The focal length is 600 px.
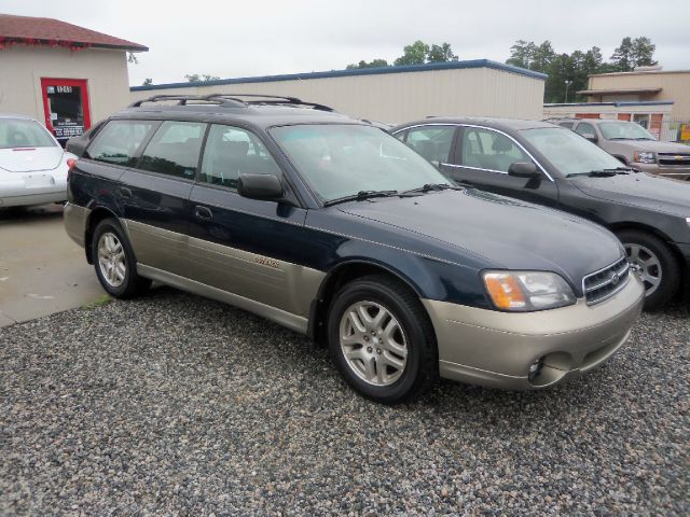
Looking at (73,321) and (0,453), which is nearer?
(0,453)

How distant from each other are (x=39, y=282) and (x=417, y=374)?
410 cm

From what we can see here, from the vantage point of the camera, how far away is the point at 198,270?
430 cm

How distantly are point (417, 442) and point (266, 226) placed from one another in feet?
5.26

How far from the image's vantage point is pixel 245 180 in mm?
3598

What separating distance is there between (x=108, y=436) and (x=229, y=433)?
24.0 inches

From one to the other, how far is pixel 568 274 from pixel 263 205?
6.19 feet

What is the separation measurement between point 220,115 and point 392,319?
2.13 metres

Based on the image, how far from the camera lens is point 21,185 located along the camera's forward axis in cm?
796

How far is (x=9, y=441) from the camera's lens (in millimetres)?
3020

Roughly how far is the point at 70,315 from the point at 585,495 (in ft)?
12.9

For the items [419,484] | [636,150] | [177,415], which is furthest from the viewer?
[636,150]

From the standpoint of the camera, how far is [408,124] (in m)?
6.90

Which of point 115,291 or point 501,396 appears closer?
point 501,396

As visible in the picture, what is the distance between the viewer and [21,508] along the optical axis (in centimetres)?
254

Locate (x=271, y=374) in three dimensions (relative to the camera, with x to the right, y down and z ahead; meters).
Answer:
(-0.47, 0.73, 3.79)

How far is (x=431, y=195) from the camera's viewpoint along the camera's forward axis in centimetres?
402

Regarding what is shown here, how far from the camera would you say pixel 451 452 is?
117 inches

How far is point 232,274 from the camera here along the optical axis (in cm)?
404

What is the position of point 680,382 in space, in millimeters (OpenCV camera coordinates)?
(2083, 772, 3709)

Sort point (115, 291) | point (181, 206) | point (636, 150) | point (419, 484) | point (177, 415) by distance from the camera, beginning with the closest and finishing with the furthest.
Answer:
point (419, 484) → point (177, 415) → point (181, 206) → point (115, 291) → point (636, 150)

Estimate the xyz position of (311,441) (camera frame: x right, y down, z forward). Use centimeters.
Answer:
(-17, 93, 305)

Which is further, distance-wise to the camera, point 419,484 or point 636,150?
point 636,150
